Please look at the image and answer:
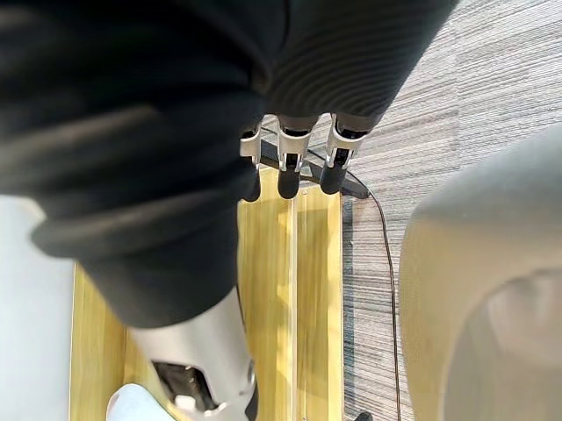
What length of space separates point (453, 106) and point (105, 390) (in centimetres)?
77.8

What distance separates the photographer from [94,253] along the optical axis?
4.7cm

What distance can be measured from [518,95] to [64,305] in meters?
0.814

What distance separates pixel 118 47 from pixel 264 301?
0.426 metres

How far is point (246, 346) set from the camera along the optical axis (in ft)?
0.235

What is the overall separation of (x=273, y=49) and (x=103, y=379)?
1.725 feet

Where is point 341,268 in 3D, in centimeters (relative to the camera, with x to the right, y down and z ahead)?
(13.8, 9.6, 54.4)

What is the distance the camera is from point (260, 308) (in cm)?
43.3

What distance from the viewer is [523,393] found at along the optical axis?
0.119 m

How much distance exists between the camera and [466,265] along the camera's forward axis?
14.9 cm

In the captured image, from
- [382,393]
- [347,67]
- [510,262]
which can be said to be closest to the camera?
[347,67]

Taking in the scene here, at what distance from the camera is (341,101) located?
0.248ft

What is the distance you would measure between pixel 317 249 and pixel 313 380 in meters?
0.273

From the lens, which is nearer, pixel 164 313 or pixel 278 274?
pixel 164 313

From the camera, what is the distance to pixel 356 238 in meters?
0.612

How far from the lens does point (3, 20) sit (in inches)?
1.14

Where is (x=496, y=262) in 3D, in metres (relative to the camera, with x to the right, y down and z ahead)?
(0.119, 0.021, 0.140)

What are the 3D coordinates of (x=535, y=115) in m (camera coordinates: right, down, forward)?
(0.425, -0.176, 0.417)

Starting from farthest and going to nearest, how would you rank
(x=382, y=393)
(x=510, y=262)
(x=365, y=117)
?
(x=382, y=393)
(x=510, y=262)
(x=365, y=117)

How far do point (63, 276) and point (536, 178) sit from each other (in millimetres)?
549

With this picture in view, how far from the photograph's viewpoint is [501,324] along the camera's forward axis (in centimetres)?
13.4

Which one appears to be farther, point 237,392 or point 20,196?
point 237,392

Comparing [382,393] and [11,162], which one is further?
[382,393]
